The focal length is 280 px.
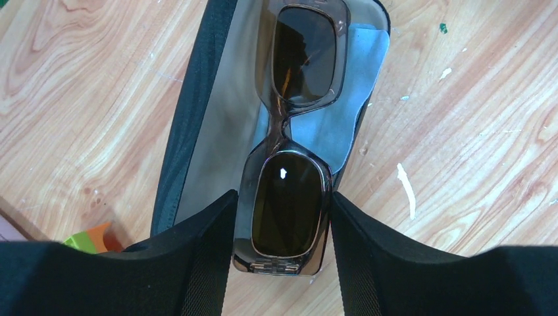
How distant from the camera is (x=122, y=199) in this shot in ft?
0.66

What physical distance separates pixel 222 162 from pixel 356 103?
0.233 ft

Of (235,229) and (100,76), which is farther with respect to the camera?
(100,76)

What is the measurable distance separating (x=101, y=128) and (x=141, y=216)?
0.226ft

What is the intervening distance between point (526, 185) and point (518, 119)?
0.124 feet

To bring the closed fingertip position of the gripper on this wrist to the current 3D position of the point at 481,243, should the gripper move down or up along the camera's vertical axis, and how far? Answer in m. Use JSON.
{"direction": "down", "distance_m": 0.030}

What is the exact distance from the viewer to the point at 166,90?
0.625 ft

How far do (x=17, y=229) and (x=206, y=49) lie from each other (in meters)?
0.22

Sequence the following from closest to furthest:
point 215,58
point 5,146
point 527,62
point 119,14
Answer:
point 215,58 → point 527,62 → point 119,14 → point 5,146

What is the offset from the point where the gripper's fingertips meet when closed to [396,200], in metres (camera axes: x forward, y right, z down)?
(0.021, 0.068, 0.005)

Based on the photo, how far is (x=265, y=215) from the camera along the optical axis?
0.13 meters

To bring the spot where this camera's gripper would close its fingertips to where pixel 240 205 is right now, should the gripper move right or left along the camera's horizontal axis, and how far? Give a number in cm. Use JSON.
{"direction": "left", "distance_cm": 2.0}

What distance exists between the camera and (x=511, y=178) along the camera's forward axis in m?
0.16

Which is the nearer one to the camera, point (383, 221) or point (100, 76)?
point (383, 221)

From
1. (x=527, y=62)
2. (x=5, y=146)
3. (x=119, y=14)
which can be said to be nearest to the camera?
(x=527, y=62)

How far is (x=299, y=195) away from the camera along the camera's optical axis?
5.14 inches

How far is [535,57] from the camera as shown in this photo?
154 millimetres

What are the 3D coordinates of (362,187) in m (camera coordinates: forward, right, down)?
(0.174, 0.048, 0.016)

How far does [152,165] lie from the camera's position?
195mm

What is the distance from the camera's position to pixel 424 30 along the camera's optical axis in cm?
16.3

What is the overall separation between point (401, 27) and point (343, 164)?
3.60 inches

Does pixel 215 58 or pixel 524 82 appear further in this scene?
pixel 524 82

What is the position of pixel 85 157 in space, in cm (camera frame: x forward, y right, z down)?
(20.4, -14.4, -0.2)

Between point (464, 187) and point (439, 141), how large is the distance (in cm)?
3.0

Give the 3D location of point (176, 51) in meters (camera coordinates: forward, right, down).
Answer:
(0.188, -0.072, -0.073)

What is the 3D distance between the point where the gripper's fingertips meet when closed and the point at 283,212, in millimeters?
19

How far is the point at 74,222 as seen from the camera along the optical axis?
0.21m
